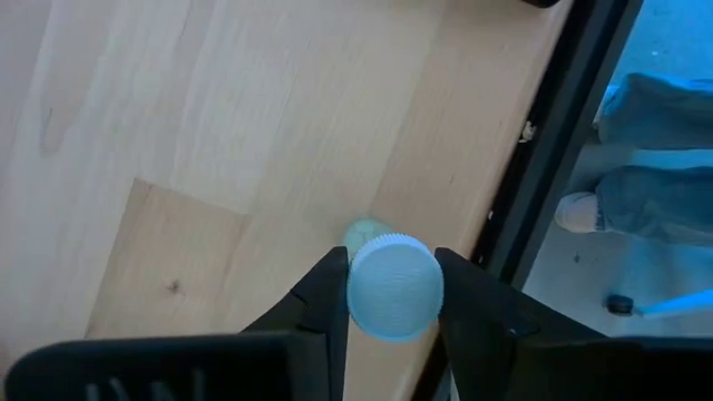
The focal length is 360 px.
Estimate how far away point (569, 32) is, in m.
0.155
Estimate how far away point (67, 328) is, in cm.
15.0
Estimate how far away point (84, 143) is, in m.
0.143
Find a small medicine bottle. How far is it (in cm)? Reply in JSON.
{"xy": [393, 285], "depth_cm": 8.9}
